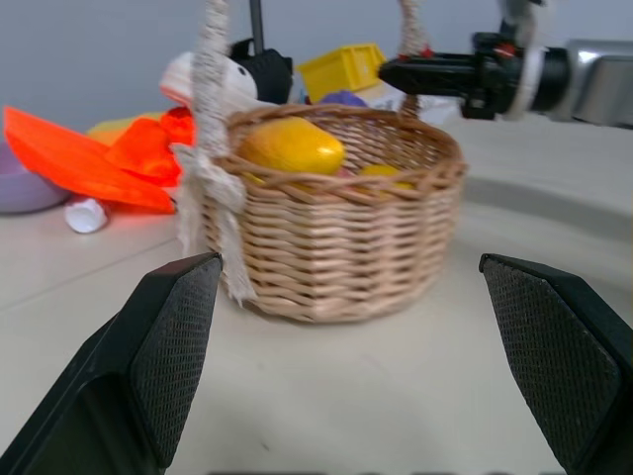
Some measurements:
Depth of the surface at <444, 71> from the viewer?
12.0 inches
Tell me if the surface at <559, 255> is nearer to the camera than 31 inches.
Yes
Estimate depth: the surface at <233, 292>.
10.3 inches
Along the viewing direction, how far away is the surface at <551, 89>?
11.7 inches
